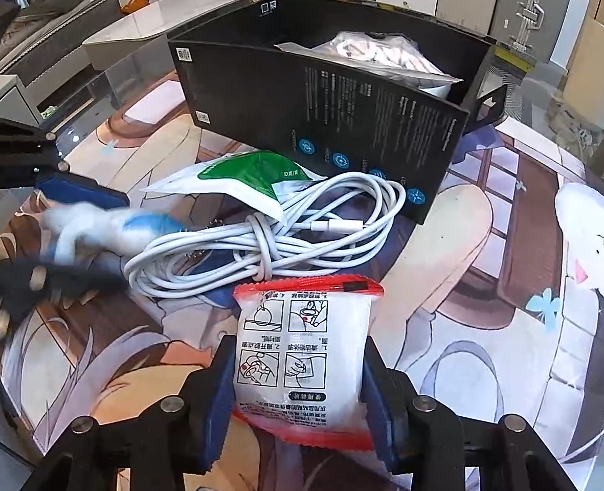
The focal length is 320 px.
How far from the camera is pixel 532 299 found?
13.1 centimetres

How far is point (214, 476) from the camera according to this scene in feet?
0.319

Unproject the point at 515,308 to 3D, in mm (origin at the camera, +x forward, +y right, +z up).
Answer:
(130, 108, -30)

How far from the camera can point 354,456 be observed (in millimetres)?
101

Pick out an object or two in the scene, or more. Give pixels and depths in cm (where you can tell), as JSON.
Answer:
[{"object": "green-and-white sachet", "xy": [246, 177], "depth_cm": 12.3}, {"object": "coiled white cable", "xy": [273, 235]}, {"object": "black box", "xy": [324, 117], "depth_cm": 14.2}, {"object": "printed mat", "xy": [512, 241], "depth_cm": 15.0}, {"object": "red-edged pouch", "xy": [303, 353], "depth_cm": 9.8}]

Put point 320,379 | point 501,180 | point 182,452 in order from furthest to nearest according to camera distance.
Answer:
1. point 501,180
2. point 320,379
3. point 182,452

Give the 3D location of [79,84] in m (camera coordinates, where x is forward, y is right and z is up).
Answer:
(1.201, -1.181, 0.893)

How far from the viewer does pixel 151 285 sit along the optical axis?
13.1 centimetres

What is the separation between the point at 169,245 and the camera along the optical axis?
0.117 m

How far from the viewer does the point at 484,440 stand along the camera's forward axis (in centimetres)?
6.1

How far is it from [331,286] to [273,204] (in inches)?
1.50

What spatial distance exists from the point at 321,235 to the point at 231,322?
0.182ft

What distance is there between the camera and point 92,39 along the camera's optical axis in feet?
2.570

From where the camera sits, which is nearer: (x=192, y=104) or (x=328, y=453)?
(x=328, y=453)

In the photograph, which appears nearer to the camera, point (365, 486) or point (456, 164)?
point (365, 486)

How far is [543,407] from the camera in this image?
0.332ft

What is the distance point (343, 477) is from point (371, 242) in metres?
0.100
